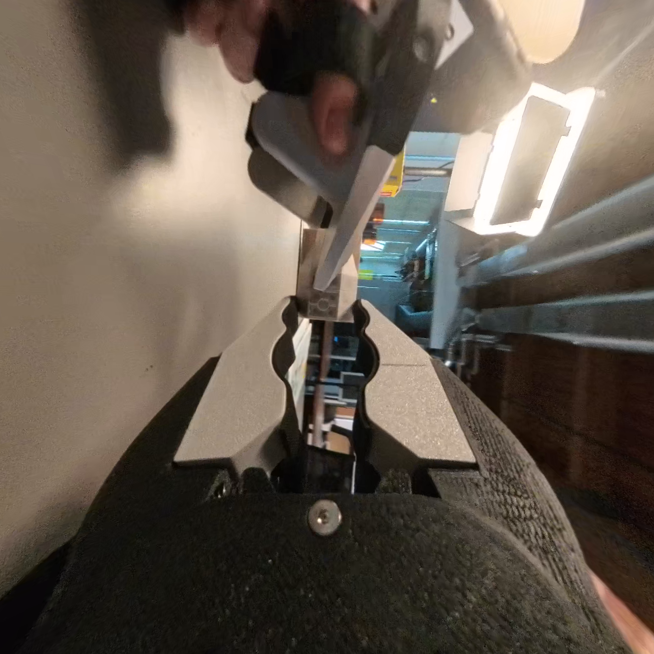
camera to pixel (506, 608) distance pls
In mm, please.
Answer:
About 40 mm
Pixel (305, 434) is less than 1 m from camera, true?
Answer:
No
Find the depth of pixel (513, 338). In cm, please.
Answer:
About 376.9 cm
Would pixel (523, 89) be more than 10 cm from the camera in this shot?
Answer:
Yes
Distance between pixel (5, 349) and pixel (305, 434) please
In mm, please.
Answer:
About 2355 mm
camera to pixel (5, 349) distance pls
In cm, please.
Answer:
About 7.2 cm
